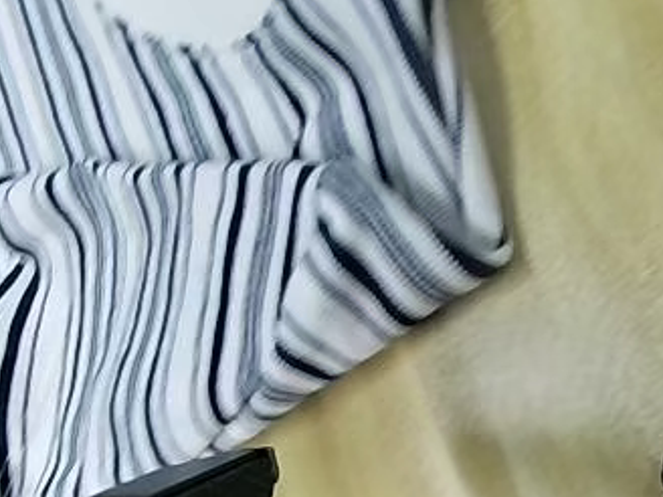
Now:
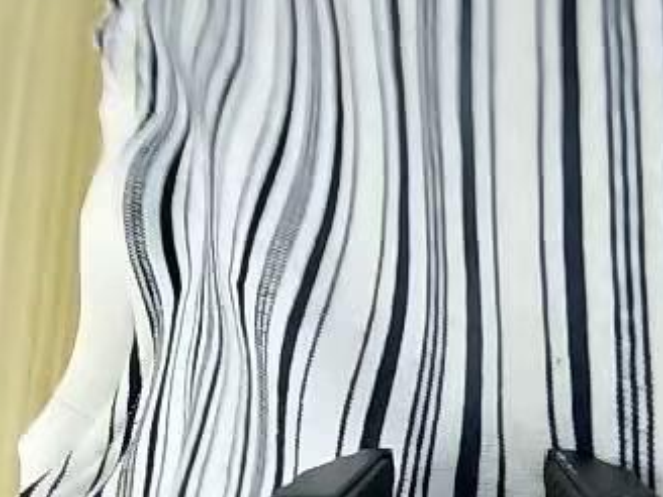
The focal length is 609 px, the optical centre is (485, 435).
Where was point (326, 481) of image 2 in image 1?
on the gripper
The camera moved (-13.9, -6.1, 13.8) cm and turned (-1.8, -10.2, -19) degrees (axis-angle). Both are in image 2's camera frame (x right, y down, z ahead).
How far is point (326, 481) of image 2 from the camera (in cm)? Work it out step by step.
In image 1: it moves with the camera, so can't triangulate
Estimated depth ≈ 8.0 cm
